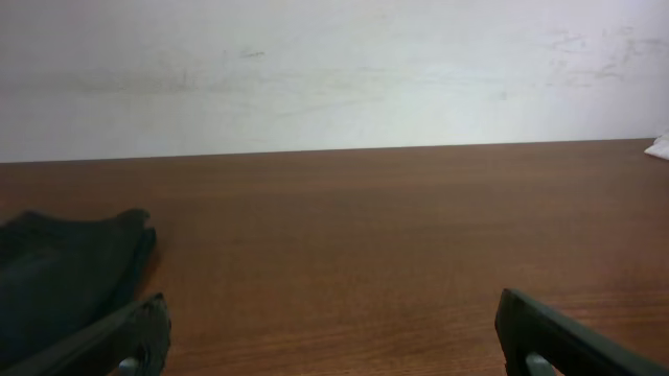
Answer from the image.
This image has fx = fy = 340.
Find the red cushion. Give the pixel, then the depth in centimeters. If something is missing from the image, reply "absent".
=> absent
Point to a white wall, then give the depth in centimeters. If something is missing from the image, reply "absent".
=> column 335, row 72, 57.0 centimeters
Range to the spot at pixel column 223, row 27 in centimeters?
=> 51.6 centimeters.
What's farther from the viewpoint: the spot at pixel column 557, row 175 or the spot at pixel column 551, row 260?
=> The spot at pixel column 557, row 175.
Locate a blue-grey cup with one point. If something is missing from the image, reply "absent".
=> absent
